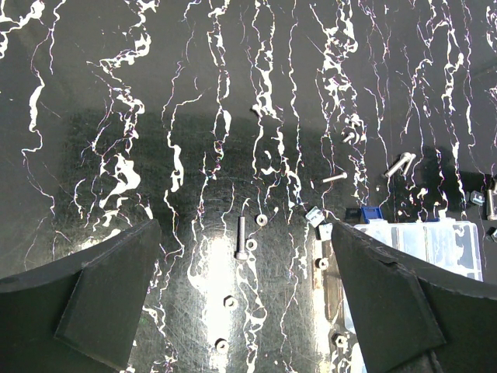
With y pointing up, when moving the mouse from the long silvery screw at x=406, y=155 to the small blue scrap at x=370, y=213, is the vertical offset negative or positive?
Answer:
negative
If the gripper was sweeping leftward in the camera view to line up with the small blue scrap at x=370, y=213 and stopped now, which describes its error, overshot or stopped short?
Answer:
overshot
